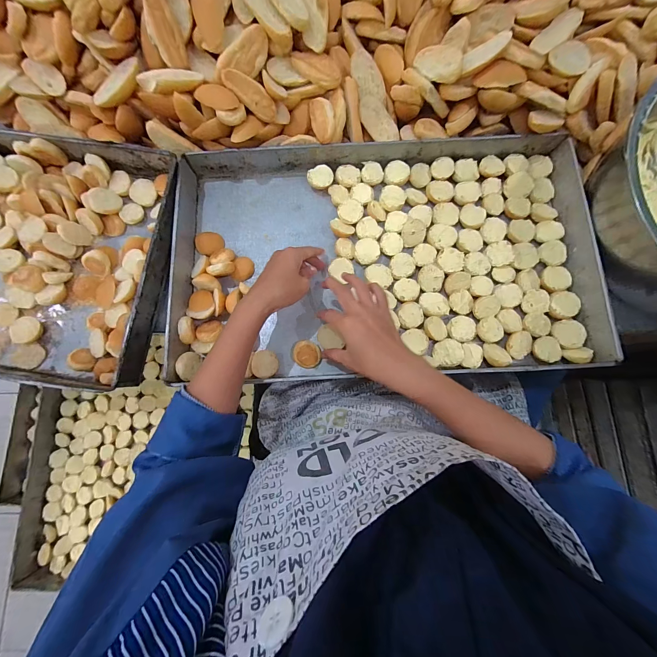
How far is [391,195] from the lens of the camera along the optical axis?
1.516 ft

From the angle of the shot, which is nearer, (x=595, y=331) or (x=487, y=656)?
(x=487, y=656)

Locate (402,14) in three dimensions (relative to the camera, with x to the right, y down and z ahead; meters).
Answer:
(0.111, -0.469, 0.420)

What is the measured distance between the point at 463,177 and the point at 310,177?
9.88 inches

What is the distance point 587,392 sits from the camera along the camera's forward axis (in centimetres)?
76.2

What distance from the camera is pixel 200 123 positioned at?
1.348 ft

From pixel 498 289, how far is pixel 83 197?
66.4 centimetres

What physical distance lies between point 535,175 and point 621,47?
0.191 metres

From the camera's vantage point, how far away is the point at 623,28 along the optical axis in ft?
1.358

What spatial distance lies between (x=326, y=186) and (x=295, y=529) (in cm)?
46.2

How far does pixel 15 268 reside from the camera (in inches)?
17.39

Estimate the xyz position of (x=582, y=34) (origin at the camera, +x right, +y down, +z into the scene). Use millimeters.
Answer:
(387, -448, 431)

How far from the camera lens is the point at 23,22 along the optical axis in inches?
15.61

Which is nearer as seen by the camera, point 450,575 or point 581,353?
point 450,575

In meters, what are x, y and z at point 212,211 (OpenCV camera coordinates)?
(-0.198, -0.200, 0.484)

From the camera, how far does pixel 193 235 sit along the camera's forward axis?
0.466 m

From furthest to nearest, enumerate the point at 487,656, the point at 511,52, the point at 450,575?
the point at 511,52
the point at 450,575
the point at 487,656

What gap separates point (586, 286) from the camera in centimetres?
41.9

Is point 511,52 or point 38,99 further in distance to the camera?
point 38,99

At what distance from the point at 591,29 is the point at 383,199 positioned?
1.279 feet

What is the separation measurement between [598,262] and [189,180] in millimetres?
633

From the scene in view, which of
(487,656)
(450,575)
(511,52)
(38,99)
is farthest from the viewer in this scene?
(38,99)

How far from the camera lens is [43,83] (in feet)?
1.407
